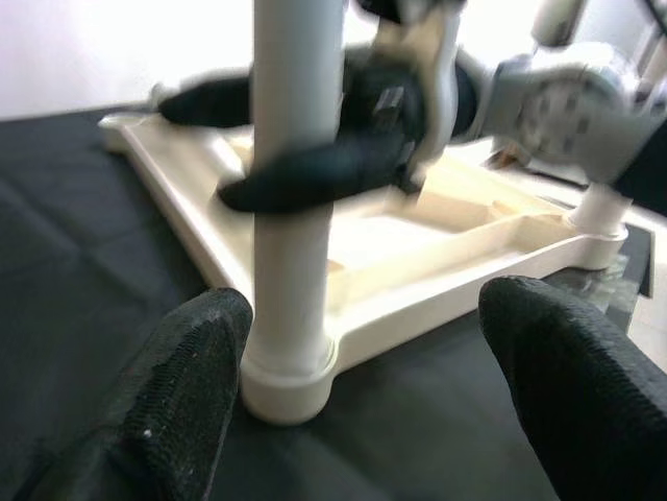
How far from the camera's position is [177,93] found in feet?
0.690

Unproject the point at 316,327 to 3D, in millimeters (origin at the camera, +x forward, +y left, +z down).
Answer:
(215, 9, 40)

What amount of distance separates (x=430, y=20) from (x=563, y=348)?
15.3 centimetres

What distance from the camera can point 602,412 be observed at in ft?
0.203

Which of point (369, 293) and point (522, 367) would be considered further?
point (369, 293)

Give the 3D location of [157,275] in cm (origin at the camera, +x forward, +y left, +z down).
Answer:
(32.9, 13.7, 2.1)

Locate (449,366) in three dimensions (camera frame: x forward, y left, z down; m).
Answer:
(0.278, -0.077, 0.078)

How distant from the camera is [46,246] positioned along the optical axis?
1.145 ft

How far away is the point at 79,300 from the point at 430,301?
0.246 m

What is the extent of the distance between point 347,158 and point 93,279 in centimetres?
25.6

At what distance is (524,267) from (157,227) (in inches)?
12.90

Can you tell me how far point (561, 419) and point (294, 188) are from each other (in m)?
0.106

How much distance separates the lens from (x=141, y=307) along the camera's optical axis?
11.69 inches

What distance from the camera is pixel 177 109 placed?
0.209 m

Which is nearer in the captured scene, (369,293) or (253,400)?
(253,400)

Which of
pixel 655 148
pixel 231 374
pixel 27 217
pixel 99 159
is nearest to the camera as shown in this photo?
pixel 231 374

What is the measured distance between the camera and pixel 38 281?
0.311 metres

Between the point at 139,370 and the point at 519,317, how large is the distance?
7.1 centimetres

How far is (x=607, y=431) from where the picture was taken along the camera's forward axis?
0.061m

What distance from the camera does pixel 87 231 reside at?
0.375 meters

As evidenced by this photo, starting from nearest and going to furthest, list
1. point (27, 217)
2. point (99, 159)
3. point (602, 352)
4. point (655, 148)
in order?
point (602, 352) → point (655, 148) → point (27, 217) → point (99, 159)

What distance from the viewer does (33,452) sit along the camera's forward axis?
8.02 inches

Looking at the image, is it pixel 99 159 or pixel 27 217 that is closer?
pixel 27 217
